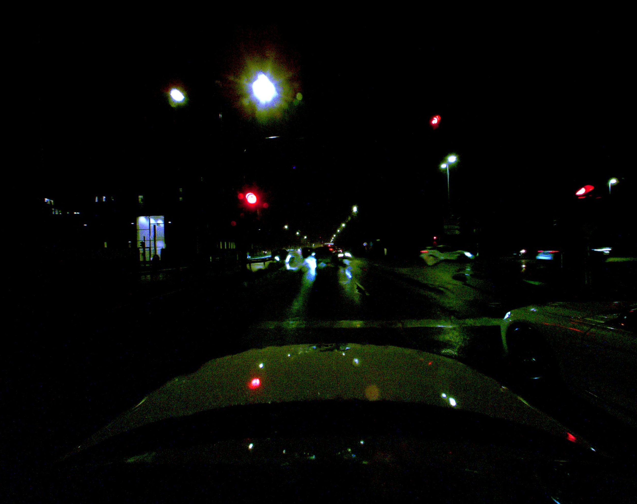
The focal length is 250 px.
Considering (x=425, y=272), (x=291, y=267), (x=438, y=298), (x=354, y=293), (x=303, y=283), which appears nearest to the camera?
(x=438, y=298)

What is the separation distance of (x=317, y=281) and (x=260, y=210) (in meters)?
4.46

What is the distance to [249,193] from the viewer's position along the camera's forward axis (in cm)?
888

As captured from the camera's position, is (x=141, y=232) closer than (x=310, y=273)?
No

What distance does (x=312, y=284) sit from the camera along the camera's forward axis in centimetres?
1100

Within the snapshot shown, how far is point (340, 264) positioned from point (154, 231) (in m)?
22.1

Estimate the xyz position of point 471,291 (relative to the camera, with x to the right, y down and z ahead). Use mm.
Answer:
(5314, 1345, 8428)

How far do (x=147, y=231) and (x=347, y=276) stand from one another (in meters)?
25.9

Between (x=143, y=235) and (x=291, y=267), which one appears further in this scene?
(x=143, y=235)

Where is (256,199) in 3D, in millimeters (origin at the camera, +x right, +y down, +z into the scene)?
(-2163, -1830, 8831)

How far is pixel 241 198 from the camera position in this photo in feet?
29.1

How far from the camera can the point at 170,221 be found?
142 feet

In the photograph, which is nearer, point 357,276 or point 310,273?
point 357,276

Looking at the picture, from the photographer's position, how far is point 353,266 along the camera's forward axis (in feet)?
66.8

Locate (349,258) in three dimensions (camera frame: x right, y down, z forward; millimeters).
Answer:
(2896, 616, 22754)

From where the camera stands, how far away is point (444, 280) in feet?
37.6

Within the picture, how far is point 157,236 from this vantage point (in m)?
29.1

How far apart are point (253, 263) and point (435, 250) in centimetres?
1648

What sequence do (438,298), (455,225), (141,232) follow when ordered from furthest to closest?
(141,232) > (455,225) > (438,298)

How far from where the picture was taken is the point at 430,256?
23.1 m

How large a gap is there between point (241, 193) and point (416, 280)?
335 inches

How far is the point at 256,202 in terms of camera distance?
29.2 feet

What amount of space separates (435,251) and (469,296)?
16496mm
